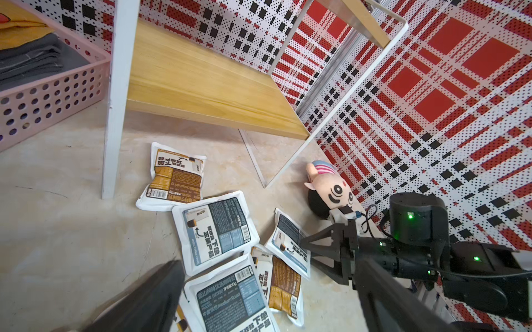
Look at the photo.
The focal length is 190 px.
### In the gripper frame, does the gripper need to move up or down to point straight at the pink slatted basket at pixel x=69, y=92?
up

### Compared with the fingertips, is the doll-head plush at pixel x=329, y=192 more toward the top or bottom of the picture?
top

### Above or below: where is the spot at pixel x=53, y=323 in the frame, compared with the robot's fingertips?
below

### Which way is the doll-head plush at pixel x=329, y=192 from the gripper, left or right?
right

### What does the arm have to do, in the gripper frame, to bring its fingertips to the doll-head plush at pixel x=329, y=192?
right by 14.3 centimeters, down by 16.6 centimeters, forward by 29.9 centimeters

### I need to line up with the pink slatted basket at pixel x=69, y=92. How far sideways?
left by 29.6 centimeters

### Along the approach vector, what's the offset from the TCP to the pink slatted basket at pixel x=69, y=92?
23.0 centimeters

